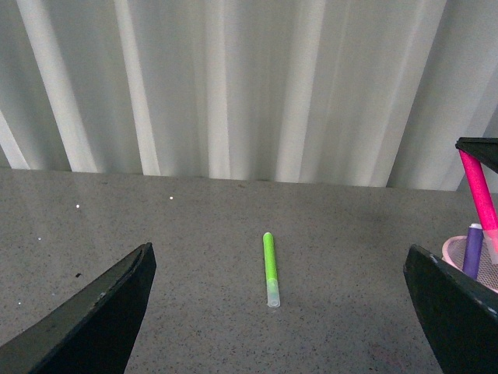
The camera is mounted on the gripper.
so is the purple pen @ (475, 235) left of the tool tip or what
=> no
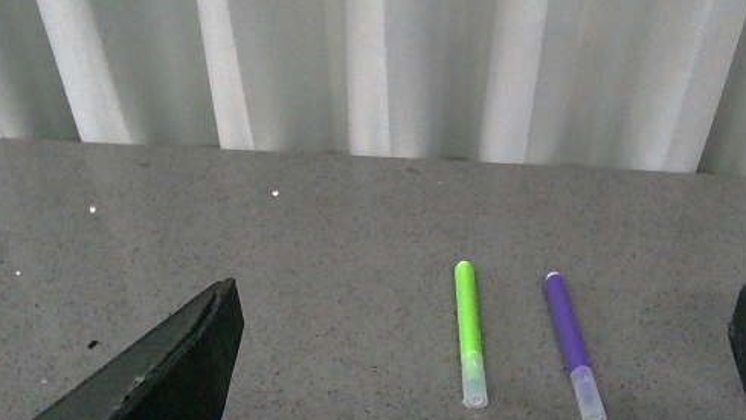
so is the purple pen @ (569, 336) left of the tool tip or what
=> no
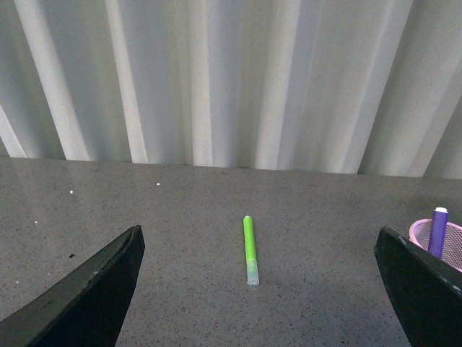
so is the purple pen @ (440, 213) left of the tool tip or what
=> no
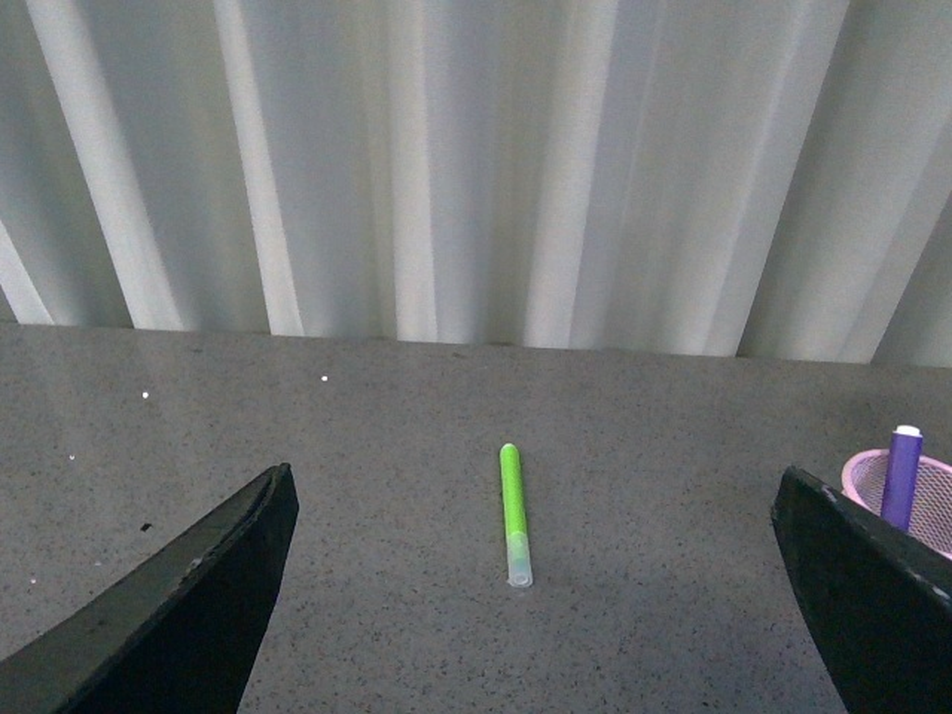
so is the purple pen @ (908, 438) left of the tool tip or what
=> no
